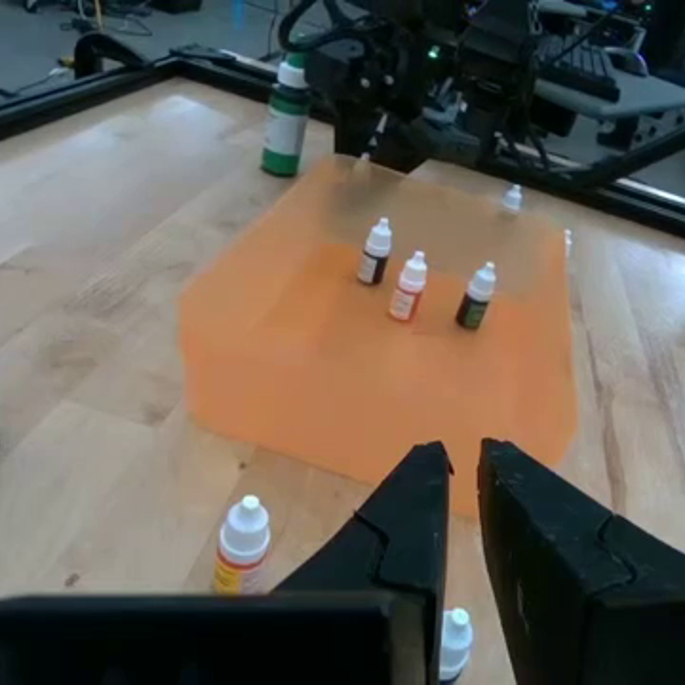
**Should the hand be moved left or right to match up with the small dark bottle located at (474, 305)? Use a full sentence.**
With the gripper as reference, the small dark bottle located at (474, 305) sits to the right.

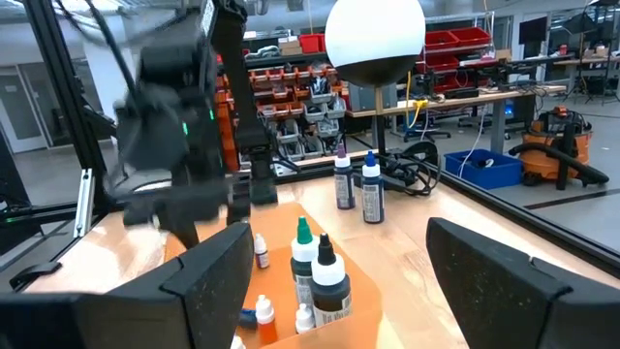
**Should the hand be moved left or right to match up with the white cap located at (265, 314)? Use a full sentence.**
With the gripper as reference, the white cap located at (265, 314) sits to the left.

